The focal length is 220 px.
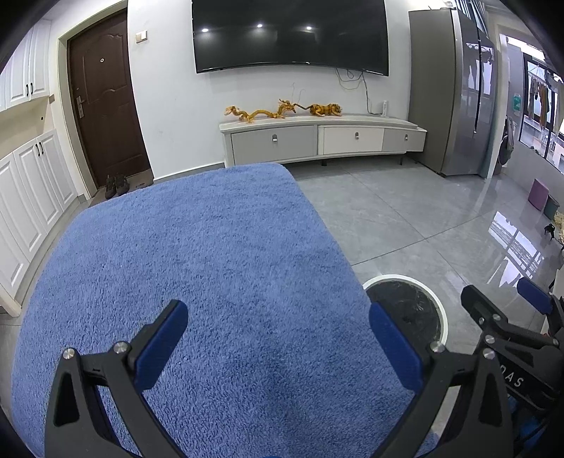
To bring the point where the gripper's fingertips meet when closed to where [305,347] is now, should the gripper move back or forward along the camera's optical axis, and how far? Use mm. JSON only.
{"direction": "forward", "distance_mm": 44}

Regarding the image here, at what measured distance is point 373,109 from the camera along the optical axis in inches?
62.61

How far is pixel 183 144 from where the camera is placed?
1.396 meters

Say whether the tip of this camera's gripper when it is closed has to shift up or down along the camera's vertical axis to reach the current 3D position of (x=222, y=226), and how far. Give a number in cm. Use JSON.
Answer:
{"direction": "up", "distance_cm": 5.2}

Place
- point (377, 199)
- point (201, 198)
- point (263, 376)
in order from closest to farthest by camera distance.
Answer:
1. point (263, 376)
2. point (201, 198)
3. point (377, 199)

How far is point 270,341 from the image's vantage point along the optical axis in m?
0.181

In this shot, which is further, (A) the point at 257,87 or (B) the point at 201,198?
(A) the point at 257,87

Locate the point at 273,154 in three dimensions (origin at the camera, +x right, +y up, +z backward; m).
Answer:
(-0.038, 0.545, -1.355)

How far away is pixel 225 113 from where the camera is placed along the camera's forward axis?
3.956 ft

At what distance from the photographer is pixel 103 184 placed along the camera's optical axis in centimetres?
180.2

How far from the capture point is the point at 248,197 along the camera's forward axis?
374mm

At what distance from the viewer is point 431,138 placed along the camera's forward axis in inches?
60.27

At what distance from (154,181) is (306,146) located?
3.967 ft

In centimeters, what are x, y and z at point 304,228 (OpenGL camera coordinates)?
(3.5, 1.3, -30.1)

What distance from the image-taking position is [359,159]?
179.3cm

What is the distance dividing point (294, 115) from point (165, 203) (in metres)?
1.337

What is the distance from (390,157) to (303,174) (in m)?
1.052

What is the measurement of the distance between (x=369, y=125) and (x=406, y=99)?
0.827 metres

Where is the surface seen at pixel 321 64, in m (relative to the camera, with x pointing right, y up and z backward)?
(0.314, 1.277, -1.197)

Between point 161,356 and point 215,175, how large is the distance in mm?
430

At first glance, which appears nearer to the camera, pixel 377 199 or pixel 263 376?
pixel 263 376

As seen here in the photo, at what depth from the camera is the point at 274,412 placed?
5.13 inches

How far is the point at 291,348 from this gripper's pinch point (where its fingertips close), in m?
0.079

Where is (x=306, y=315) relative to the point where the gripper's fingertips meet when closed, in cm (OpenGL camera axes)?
(2.7, -4.2, -7.0)

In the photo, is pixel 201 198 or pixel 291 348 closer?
pixel 291 348

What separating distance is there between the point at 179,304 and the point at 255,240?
0.193 m

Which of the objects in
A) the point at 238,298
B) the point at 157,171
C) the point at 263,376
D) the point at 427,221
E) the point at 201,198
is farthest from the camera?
the point at 157,171
